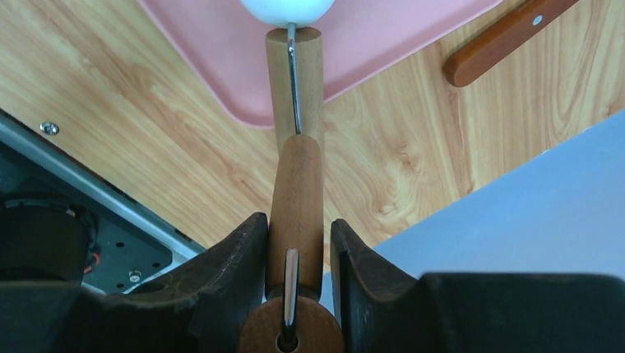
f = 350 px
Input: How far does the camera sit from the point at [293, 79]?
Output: 16.9 centimetres
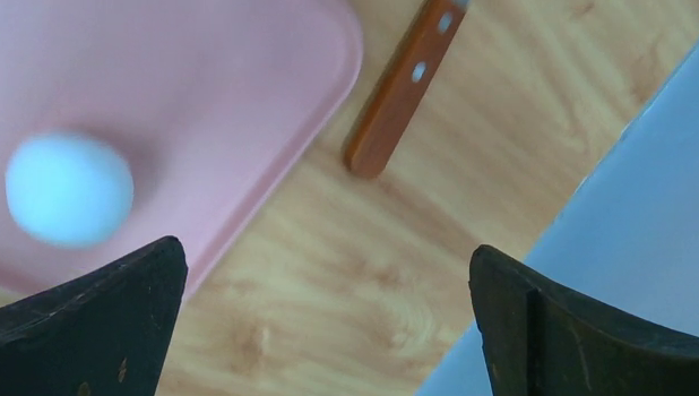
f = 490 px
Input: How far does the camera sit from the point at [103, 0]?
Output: 21.7 centimetres
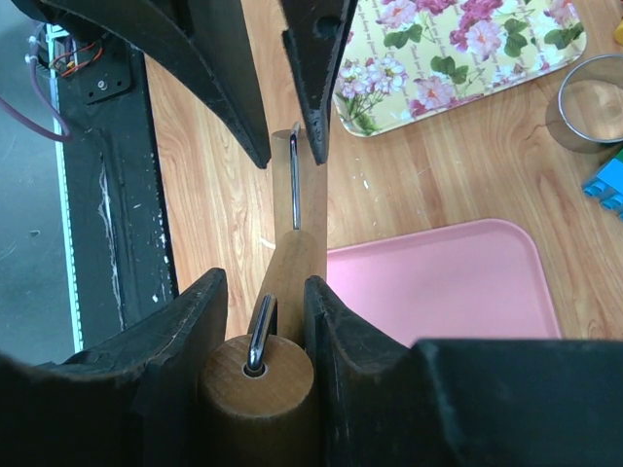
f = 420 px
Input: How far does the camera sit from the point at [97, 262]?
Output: 45.0 centimetres
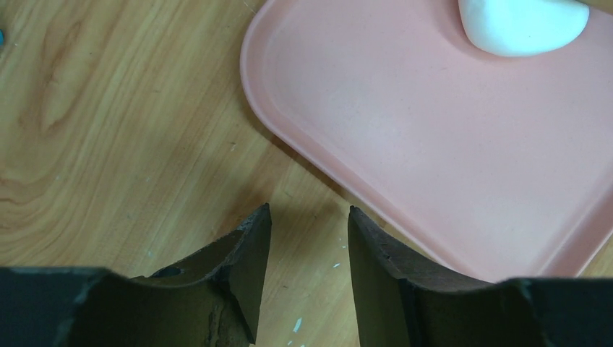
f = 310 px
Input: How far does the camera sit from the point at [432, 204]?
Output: 16.9 centimetres
